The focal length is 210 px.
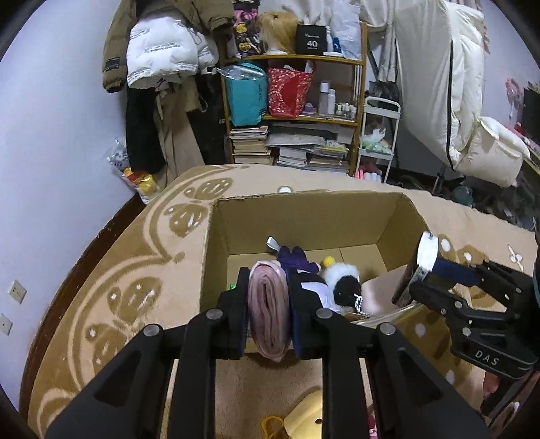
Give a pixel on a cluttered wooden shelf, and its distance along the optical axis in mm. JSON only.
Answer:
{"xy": [294, 111], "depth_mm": 913}

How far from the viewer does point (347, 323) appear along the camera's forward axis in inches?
2.79

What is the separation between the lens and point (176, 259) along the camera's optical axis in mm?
309

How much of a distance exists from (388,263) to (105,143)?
4.124 feet

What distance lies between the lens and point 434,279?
11.9 centimetres

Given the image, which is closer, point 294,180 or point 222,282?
point 222,282

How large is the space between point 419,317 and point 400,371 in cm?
26.5

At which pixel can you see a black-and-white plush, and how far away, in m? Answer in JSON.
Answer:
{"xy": [344, 284], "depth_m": 0.219}

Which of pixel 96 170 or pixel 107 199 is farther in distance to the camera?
pixel 107 199

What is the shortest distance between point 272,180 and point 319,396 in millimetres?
424

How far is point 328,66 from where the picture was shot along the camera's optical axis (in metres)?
0.876

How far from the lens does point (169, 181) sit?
1056 millimetres

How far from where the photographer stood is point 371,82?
836 millimetres

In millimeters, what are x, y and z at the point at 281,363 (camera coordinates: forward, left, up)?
(196, -17, -162)

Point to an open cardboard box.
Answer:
[216,243]

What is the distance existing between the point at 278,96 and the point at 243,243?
2.859ft

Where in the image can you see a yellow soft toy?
(304,418)

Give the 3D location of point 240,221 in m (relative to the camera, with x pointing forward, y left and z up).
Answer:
(0.243, 0.032, -0.001)

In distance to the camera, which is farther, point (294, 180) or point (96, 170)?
point (96, 170)

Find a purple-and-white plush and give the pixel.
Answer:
(300, 266)

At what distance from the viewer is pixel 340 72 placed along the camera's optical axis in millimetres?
898

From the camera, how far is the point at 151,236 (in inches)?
13.99

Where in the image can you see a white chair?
(449, 84)
